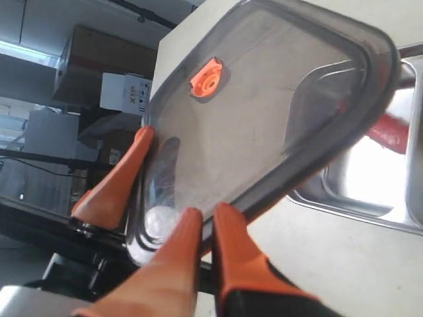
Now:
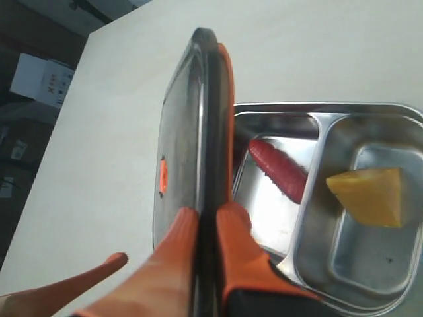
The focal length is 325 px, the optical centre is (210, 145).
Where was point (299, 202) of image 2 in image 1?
[404, 152]
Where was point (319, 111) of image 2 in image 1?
[415, 54]
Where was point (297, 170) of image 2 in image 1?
[396, 120]
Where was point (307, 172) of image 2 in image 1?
[406, 121]
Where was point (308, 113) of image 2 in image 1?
[403, 60]
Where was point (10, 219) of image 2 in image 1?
hidden
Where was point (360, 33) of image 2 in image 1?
out of view
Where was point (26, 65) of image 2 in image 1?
[109, 82]
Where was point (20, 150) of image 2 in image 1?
[116, 157]
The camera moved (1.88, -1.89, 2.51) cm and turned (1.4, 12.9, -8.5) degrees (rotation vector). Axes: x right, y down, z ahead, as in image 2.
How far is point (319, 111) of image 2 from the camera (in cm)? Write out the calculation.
Match in image 1: (415, 54)
Lens distortion: small
Without the rotation = (415, 54) rotated by (-1.4, -12.9, 8.5) degrees = (332, 94)
Parallax in y = 94 - 111 = -17 px
Pixels from centre = 94 - 145 = -51 px
Depth = (focal length × move down - pixels from centre × move ahead) / parallax = (325 × (-1.89) - (-51) × 2.51) / (-17) = (-614.25 - (-128.01)) / (-17) = -486.24 / (-17) = 28.6 cm
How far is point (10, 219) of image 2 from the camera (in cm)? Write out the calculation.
Match in image 1: hidden, so can't triangulate
Estimated depth ≈ 164.5 cm
